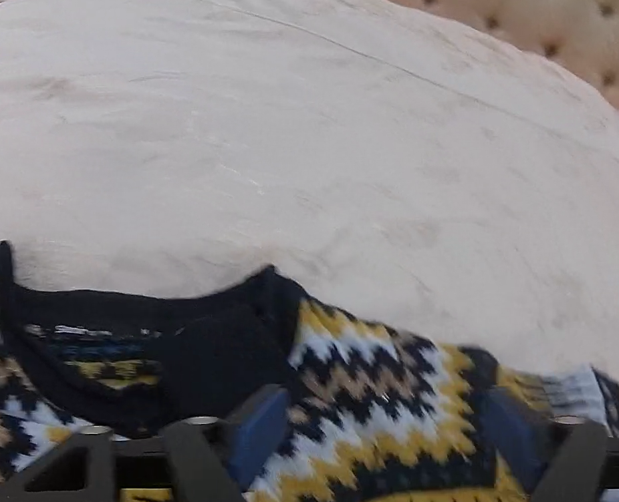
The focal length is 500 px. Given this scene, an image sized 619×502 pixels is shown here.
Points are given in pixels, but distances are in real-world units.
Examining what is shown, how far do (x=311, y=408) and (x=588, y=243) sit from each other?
37.1 centimetres

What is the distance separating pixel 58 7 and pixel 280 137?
42.7 cm

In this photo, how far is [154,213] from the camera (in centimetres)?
29.5

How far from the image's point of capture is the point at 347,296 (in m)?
0.284

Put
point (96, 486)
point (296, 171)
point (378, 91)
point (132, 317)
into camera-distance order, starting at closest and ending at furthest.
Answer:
point (96, 486)
point (132, 317)
point (296, 171)
point (378, 91)

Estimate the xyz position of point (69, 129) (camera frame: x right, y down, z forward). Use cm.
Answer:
(-18.7, -9.4, 34.4)

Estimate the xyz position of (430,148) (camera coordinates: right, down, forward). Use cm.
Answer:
(12.7, -11.1, 51.2)

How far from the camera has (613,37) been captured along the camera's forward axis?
34.82 inches

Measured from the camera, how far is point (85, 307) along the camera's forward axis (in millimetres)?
219

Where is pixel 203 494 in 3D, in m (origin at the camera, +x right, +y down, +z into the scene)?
(-0.018, 0.039, 0.072)

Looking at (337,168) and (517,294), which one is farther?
(337,168)

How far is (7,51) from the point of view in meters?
0.421

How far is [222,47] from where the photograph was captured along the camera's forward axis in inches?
23.30

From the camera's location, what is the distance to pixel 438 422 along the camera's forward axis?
0.718 feet

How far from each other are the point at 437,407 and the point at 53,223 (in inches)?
9.19

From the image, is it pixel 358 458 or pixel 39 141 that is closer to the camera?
pixel 358 458

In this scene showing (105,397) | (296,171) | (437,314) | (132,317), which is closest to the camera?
(105,397)

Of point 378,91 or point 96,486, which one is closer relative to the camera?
point 96,486

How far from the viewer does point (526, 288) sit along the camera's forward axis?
345mm

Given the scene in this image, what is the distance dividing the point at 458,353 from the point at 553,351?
0.271 feet

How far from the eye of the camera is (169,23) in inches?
24.30

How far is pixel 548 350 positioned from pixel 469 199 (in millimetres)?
185

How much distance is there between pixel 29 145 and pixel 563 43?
106.0 cm
